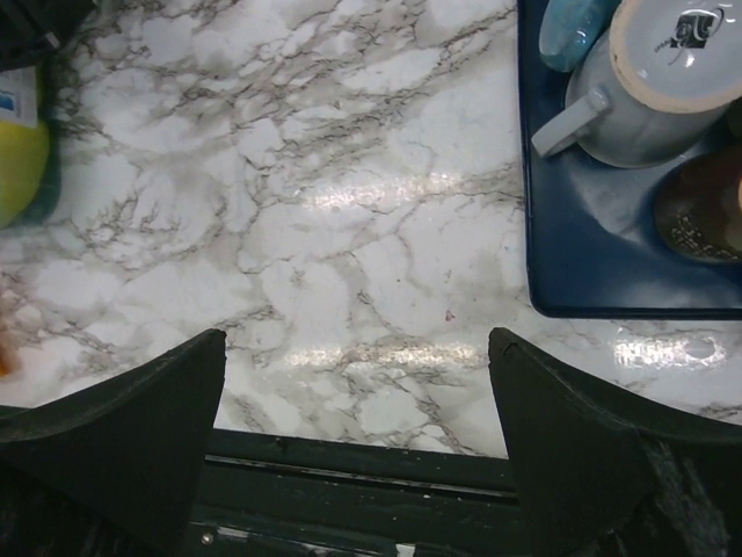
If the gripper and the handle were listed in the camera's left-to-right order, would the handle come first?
no

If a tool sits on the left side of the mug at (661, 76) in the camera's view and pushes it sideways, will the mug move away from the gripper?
yes

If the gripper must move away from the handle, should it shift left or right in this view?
left

